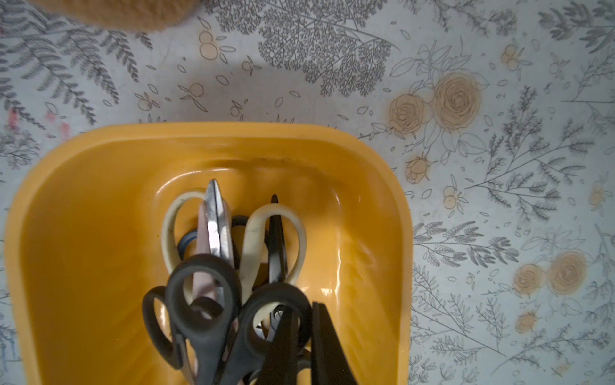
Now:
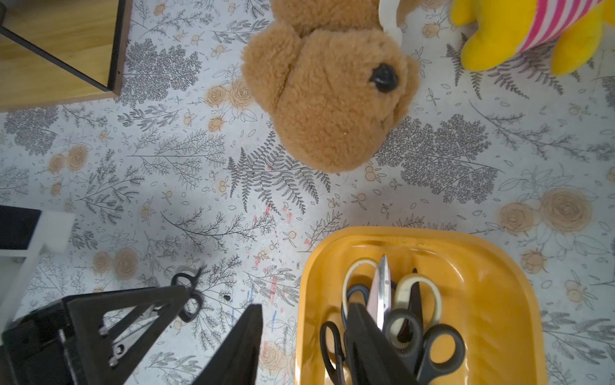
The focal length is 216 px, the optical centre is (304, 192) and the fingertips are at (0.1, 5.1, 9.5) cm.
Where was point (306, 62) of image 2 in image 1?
out of view
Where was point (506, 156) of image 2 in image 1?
[403, 23]
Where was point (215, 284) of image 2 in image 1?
out of view
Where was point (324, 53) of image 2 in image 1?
out of view
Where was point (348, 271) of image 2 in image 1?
[168, 210]
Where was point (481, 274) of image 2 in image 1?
[357, 192]
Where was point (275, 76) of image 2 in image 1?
out of view
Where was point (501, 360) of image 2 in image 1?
[369, 292]
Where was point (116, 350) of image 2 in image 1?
out of view
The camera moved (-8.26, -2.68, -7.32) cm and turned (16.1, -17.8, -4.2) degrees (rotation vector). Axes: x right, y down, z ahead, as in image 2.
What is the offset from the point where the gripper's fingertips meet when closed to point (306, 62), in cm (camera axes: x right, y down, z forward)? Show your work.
Same point in image 1: out of view, so can't triangulate
Depth by eye ~ 17.0 cm
Right of the camera ~ 0.1 cm
Down from the camera ~ -9.6 cm
From the fingertips = (right, down, depth) - fingertips = (0.1, -9.6, 17.0) - (0.1, 5.1, 9.5) = (0.0, -14.7, 7.5) cm
Between the fingers? no
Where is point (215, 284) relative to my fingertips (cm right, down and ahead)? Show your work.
Same point in image 1: out of view, so can't triangulate
Depth by eye ~ 25.9 cm
Right of the camera ~ -10.7 cm
Down from the camera ~ 10.4 cm
From the fingertips = (right, down, depth) - fingertips = (-10.7, 10.4, 25.9) - (0.1, 5.1, 9.5) = (-10.8, 5.3, 16.4) cm
Between the fingers? no
